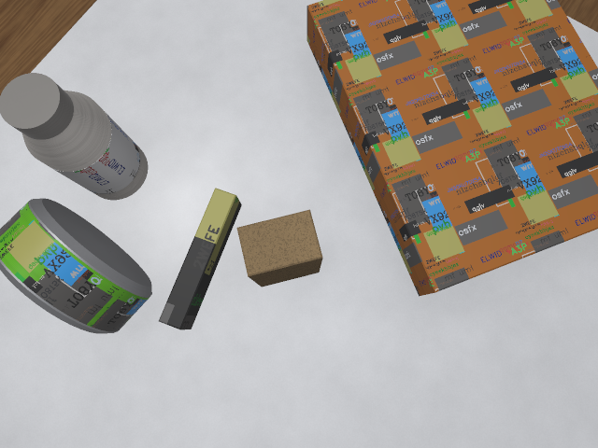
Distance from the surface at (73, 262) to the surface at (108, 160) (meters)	0.072 metres
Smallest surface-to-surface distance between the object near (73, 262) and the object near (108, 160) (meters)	0.016 metres
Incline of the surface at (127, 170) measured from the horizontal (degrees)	90°
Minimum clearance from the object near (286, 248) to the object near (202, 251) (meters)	0.019 metres
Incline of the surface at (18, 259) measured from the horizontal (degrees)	5°
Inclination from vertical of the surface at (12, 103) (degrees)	90°
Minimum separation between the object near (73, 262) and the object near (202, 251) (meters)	0.010 metres
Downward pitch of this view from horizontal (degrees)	77°
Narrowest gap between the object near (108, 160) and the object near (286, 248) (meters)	0.092 metres
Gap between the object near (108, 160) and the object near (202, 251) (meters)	0.057 metres
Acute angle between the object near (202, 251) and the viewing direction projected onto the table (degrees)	24°
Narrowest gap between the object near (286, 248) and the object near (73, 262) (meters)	0.061 metres
